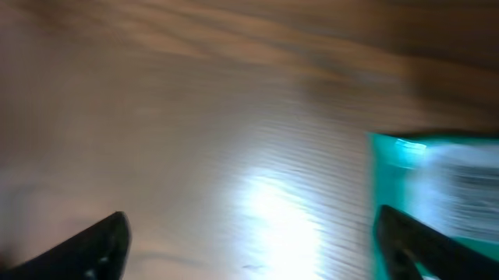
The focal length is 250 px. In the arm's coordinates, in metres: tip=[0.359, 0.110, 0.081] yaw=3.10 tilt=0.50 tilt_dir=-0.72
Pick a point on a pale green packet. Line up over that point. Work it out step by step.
Pale green packet: at (401, 154)
Spot straight below the gripper: (299, 174)
Offset right in the image ≈ 0.062 m
Offset up in the image ≈ 0.019 m
Image right, in the arm's axes = (cos(yaw), sin(yaw)) = (cos(3.10), sin(3.10)) = (-0.999, 0.042)
Image up, in the arm's axes = (-sin(yaw), cos(yaw)) = (-0.042, -0.999)
Move = offset right × image right + offset up × image up = 0.062 × (-0.999, 0.042) + 0.019 × (-0.042, -0.999) = (-0.063, -0.016) m
New position = tip + move = (0.359, 0.110) + (-0.063, -0.016) = (0.296, 0.094) m
Distance to move = √((-0.063)² + (-0.016)²) = 0.065 m
Already lined up (within 0.02 m)? 0.065 ≥ 0.02, so no
